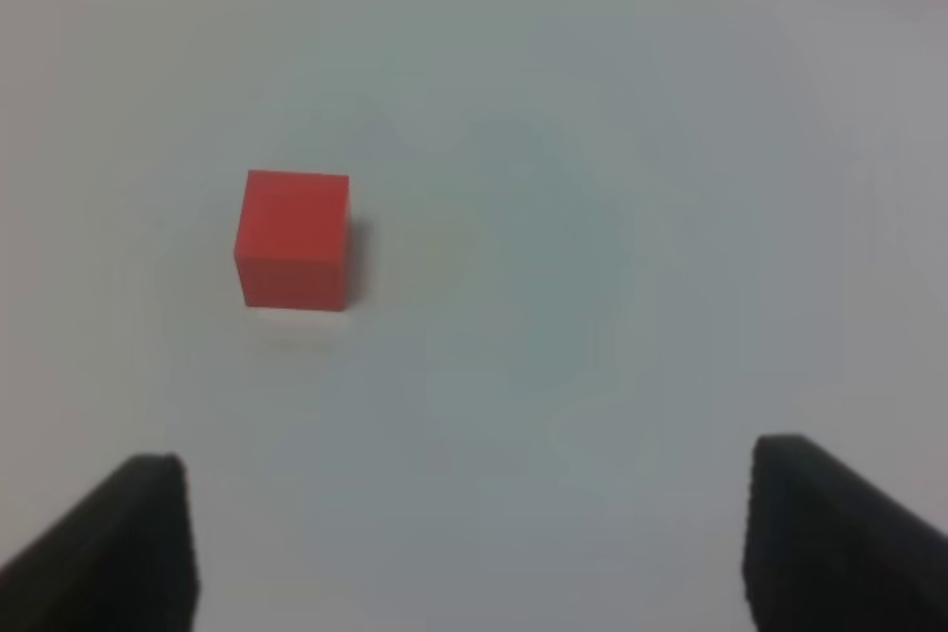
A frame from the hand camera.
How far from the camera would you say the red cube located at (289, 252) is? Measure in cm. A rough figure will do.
The red cube located at (289, 252) appears at a camera distance of 37cm.
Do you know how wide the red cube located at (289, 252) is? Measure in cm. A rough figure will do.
The width across the red cube located at (289, 252) works out to 4cm.
